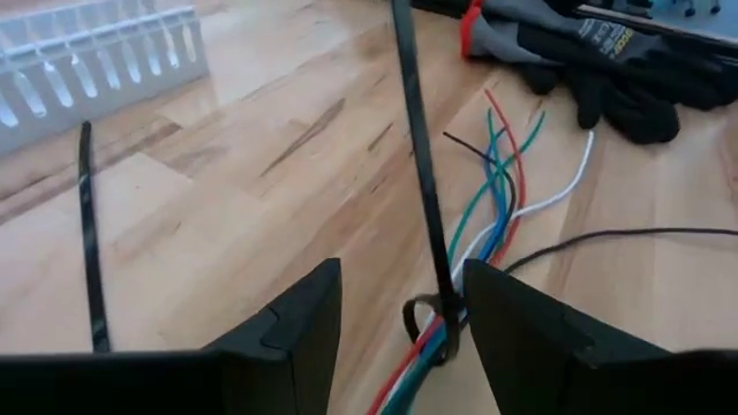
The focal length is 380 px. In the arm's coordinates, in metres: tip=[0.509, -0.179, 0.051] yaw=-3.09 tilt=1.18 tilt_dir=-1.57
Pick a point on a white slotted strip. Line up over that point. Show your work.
White slotted strip: at (93, 58)
Where the gripper would land: (383, 355)
Offset right in the picture ≈ -0.174 m
Offset up in the picture ≈ 0.153 m
Picture right, in the arm's axes = (cos(yaw), sin(yaw)) = (cos(-3.09), sin(-3.09)) = (-0.999, -0.052)
Picture up, in the arm's axes = (-sin(yaw), cos(yaw)) = (0.052, -0.999)
Move = offset right * picture right + offset up * picture up = -0.174 * (-0.999, -0.052) + 0.153 * (0.052, -0.999) = (0.182, -0.144) m
Goal = tip + move = (0.509, -0.179) + (0.182, -0.144) = (0.691, -0.323) m
Length of the move = sqrt(0.182^2 + (-0.144)^2) = 0.232 m
Lined up before moving (within 0.02 m)? 0.232 >= 0.02, so no
